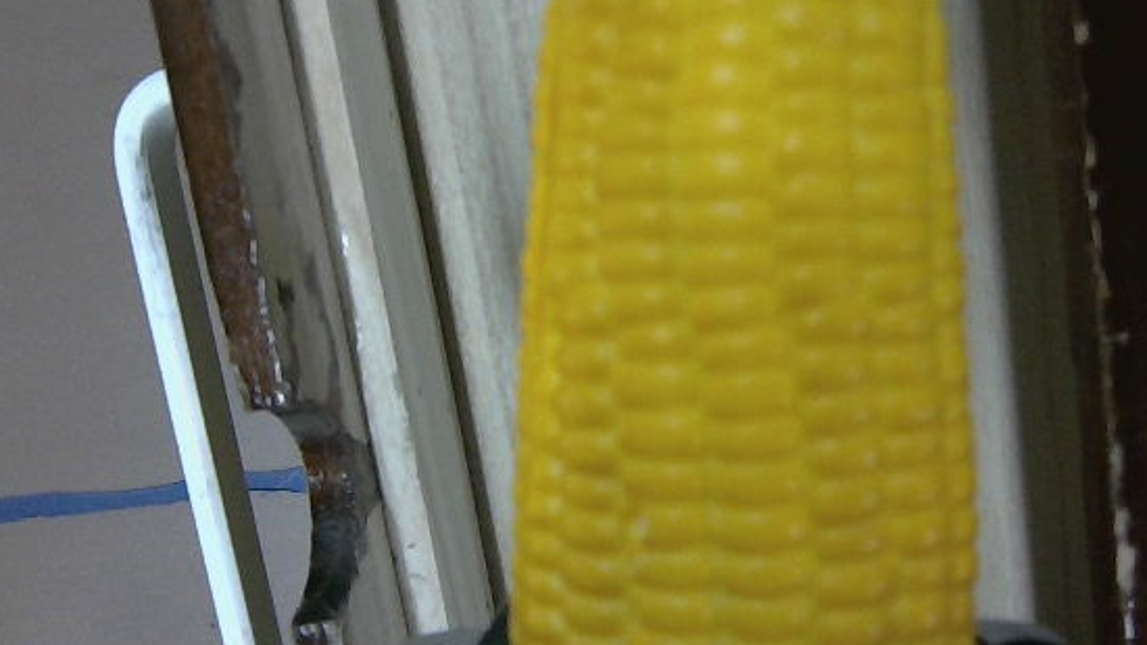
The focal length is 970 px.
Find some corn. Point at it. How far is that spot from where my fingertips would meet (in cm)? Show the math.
Where the fingertips would meet: pixel (702, 574), depth ≈ 16.0 cm
Corn: pixel (743, 535), depth ≈ 10.4 cm
Ahead = object depth - fingertip depth = 10.4 - 16.0 = -5.6 cm
Right of the fingertips ≈ 0.0 cm
Down from the fingertips ≈ -2.4 cm
Distance = sqrt(ahead^2 + right^2 + down^2) = sqrt((-5.6)^2 + 0.0^2 + (-2.4)^2) = 6.1 cm
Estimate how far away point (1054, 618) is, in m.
0.129
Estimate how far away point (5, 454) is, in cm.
36.4
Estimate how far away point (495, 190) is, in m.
0.237
